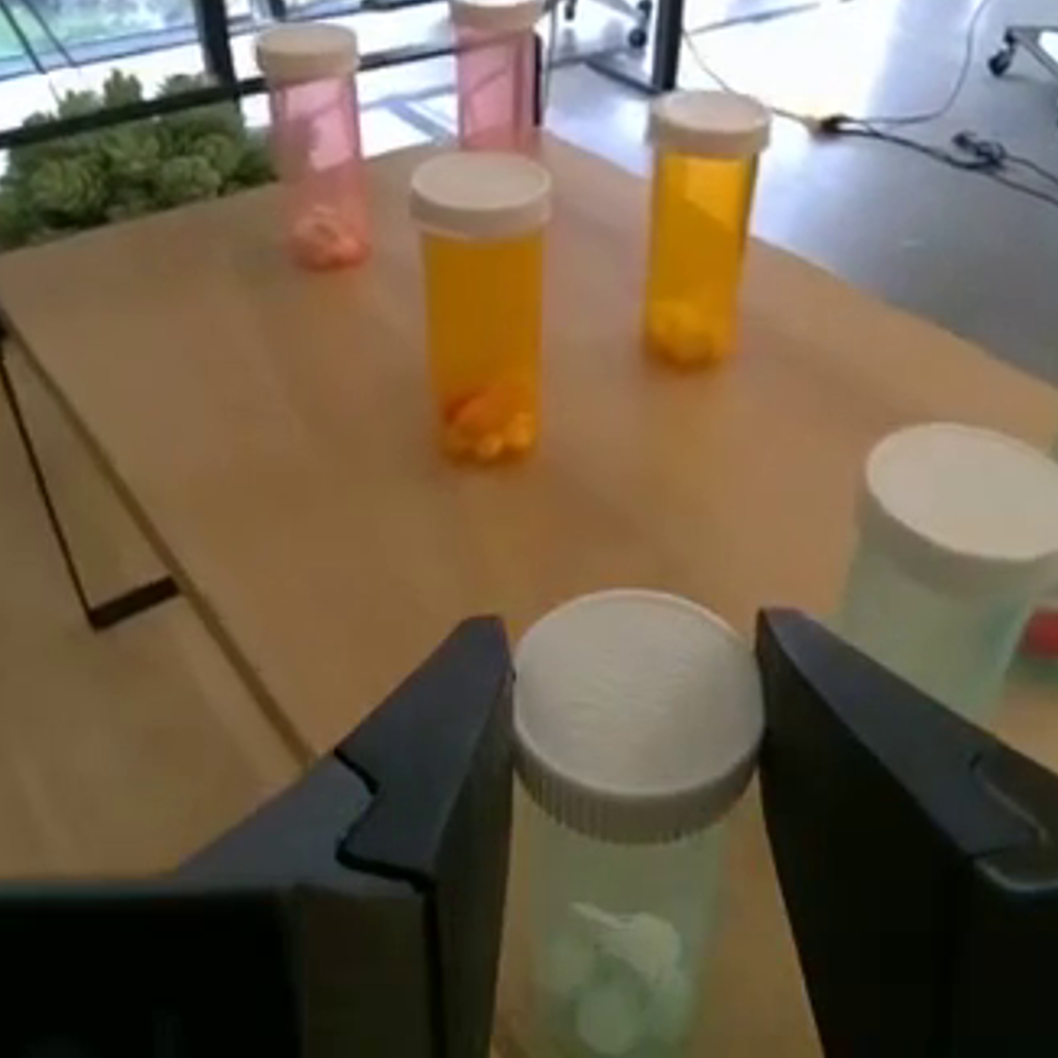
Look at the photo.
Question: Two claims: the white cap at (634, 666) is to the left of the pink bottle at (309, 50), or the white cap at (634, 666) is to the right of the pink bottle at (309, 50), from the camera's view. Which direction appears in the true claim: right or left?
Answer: right

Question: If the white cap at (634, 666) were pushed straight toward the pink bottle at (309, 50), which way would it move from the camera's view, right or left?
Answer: left

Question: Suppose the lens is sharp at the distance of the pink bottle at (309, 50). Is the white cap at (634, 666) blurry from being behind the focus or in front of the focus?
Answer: in front of the focus

